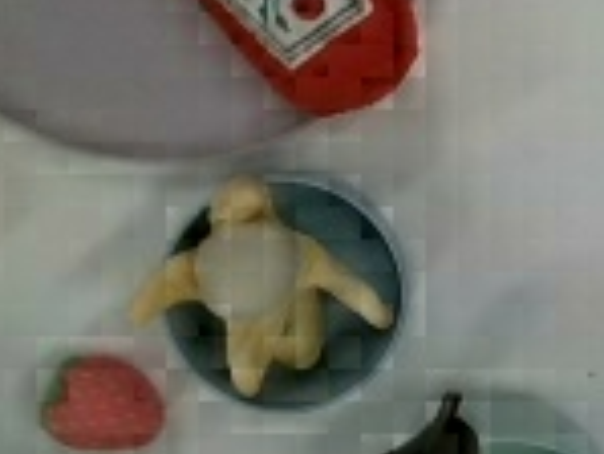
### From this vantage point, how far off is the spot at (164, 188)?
57.3 centimetres

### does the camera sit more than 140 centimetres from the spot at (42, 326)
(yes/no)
No

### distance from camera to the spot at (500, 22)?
55.5 centimetres

